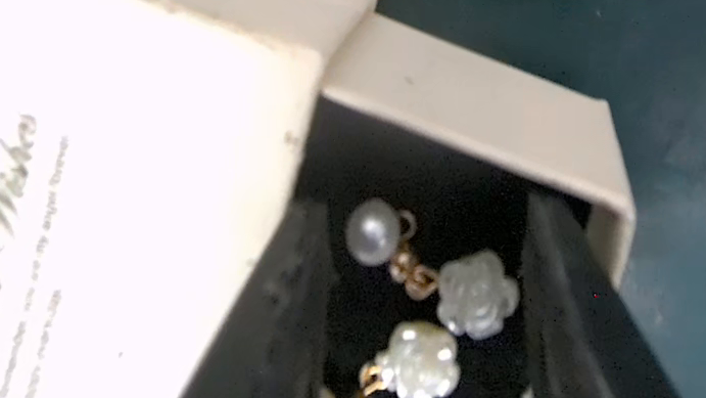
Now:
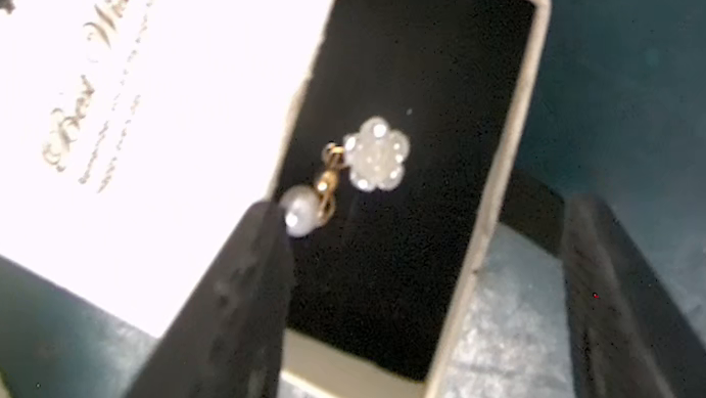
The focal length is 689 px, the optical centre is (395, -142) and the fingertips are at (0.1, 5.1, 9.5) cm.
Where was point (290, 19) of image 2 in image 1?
[235, 203]
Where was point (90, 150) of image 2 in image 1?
[5, 359]
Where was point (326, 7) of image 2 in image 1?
[283, 187]
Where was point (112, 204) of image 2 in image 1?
out of view
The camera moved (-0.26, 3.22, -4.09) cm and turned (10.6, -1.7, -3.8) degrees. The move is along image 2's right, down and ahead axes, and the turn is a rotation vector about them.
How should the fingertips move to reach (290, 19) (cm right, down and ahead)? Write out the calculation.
Match in image 1: (235, 203)
Lens distortion: small
With the camera's turn undone = (235, 203) rotated by (-10.6, 1.7, 3.8) degrees = (209, 365)
Shift in y = 365 − 19 = 346 px
Pixels from centre = 365 − (-142) = 507 px
Depth = (focal length × move down − pixels from centre × move ahead) / shift = (689 × 3.22 − 507 × (-4.09)) / 346 = (2218.58 − (-2073.63)) / 346 = 4292.21 / 346 = 12.4 cm
Right of the camera ≈ -1.9 cm
Down from the camera ≈ 2.7 cm
From the fingertips = (right, down, depth) − fingertips = (-1.9, 2.7, 12.4) − (0.1, 5.1, 9.5) = (-2.0, -2.4, 2.9) cm
Between the fingers? no
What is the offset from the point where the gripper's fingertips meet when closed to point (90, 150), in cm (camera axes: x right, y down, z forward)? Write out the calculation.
Match in image 1: (5, 359)
Lens distortion: small
With the camera's turn undone = (5, 359) rotated by (-10.6, 1.7, 3.8) degrees = (-73, 541)
Shift in y = 541 − 150 = 391 px
Pixels from centre = 541 − (-142) = 683 px
Depth = (focal length × move down − pixels from centre × move ahead) / shift = (689 × 3.22 − 683 × (-4.09)) / 391 = (2218.58 − (-2793.47)) / 391 = 5012.05 / 391 = 12.8 cm
Right of the camera ≈ -5.7 cm
Down from the camera ≈ 5.1 cm
From the fingertips = (right, down, depth) − fingertips = (-5.7, 5.1, 12.8) − (0.1, 5.1, 9.5) = (-5.8, 0.0, 3.3) cm
Between the fingers? no
